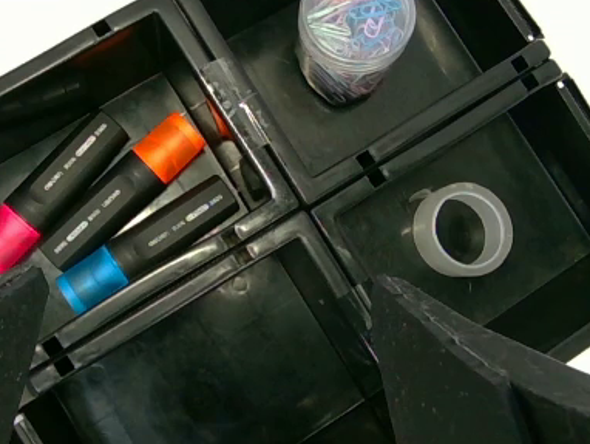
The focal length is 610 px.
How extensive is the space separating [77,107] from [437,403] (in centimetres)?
27.0

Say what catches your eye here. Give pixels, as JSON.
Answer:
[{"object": "small clear ring", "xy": [464, 228]}]

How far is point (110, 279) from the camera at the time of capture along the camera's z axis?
0.308 m

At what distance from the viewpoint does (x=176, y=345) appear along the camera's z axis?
328mm

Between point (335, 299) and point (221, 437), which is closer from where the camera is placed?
point (335, 299)

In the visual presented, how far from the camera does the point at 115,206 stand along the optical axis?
316 millimetres

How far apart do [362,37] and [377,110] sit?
58mm

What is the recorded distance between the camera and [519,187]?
1.222ft

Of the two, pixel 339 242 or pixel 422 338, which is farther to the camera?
pixel 339 242

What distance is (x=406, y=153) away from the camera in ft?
0.928

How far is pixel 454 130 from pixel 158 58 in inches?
6.18

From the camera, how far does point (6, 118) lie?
0.276 metres

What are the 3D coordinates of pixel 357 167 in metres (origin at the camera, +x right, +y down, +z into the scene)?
(0.027, -0.024, 0.276)

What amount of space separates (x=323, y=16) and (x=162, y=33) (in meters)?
0.085

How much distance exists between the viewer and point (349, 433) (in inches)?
12.47

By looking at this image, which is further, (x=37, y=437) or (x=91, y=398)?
(x=91, y=398)

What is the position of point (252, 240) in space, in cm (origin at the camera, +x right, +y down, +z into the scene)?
(-1.9, 0.8, 26.5)

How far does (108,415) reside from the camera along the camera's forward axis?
319 mm
